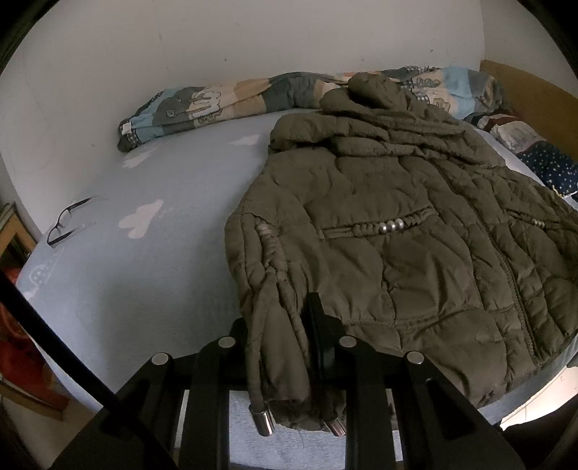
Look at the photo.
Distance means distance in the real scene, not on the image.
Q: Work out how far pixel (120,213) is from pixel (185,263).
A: Around 25.1 centimeters
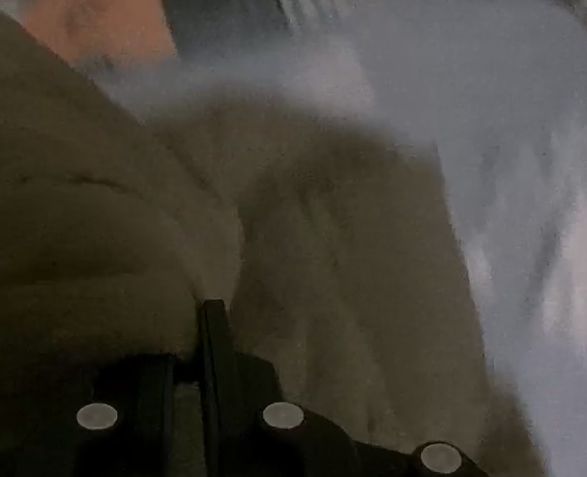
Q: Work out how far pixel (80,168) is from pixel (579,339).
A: Around 30.5 centimeters
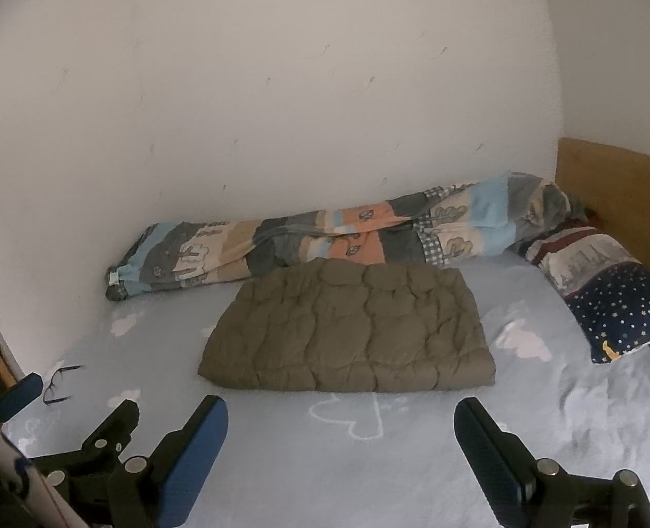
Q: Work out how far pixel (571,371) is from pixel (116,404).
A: Around 95.9 centimeters
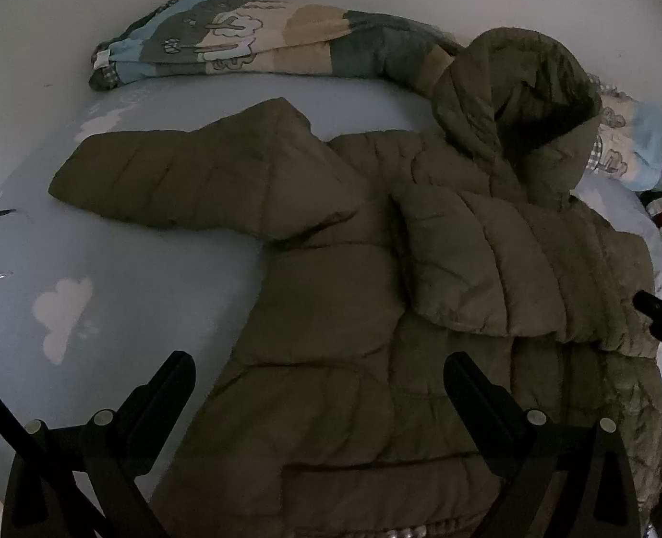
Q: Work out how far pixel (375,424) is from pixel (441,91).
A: Around 40.9 centimeters
